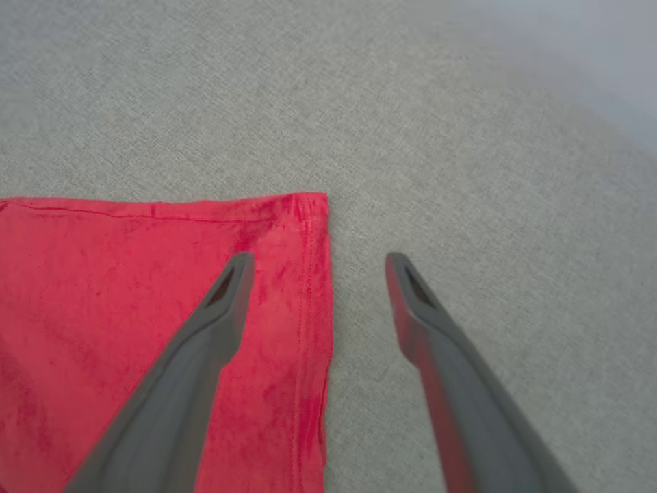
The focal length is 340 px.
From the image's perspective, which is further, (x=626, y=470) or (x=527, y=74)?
(x=527, y=74)

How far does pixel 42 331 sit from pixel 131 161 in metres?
0.114

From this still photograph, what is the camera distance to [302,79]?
22.9 cm

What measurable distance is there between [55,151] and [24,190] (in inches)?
1.20

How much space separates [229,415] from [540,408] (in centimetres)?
18.8

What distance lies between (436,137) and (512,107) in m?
0.069

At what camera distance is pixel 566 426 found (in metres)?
0.208

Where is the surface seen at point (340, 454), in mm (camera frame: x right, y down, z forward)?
(7, 120, 193)

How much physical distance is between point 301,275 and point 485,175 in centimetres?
14.2

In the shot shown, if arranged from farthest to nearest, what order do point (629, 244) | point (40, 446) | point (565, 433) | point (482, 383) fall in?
1. point (629, 244)
2. point (565, 433)
3. point (40, 446)
4. point (482, 383)

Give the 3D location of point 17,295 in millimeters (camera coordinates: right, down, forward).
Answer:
(-187, 30, 188)

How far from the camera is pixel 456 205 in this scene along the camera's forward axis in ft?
0.729

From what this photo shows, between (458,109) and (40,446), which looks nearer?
(40,446)

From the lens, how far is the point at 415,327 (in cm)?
8.4

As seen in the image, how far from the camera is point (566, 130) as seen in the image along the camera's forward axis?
0.250 m

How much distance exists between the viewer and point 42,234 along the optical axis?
7.61 inches

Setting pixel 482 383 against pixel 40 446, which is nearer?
pixel 482 383

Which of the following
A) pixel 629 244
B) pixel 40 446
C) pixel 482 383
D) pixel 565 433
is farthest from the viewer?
pixel 629 244

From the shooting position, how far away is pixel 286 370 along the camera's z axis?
19.3 cm

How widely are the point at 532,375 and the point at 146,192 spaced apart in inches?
10.45

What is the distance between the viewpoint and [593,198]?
0.239 meters

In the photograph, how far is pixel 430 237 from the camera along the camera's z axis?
8.49 inches

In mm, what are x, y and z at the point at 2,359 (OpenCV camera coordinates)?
(-191, 67, 182)
